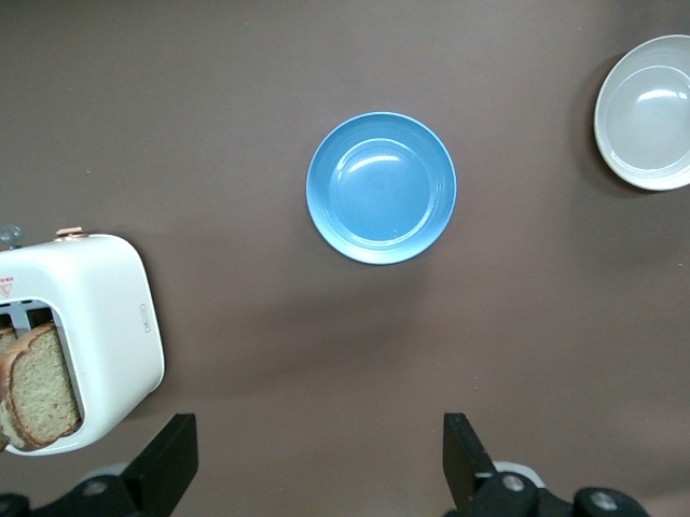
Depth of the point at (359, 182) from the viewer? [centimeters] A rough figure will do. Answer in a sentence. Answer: The distance between the lens and the point at (359, 182) is 57cm.
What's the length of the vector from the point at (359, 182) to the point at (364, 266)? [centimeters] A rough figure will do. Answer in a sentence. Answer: The vector from the point at (359, 182) to the point at (364, 266) has a length of 12cm.
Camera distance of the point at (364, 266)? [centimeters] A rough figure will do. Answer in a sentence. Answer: Relative to the camera, the point at (364, 266) sits at a depth of 59cm.
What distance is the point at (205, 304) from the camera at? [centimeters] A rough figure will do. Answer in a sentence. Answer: The camera sees the point at (205, 304) at a depth of 59cm.
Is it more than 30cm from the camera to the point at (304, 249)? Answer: yes
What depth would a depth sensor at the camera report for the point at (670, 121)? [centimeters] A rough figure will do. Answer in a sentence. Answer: The distance between the lens and the point at (670, 121) is 56cm.
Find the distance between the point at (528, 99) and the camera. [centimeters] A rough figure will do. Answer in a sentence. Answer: The point at (528, 99) is at a depth of 57cm.
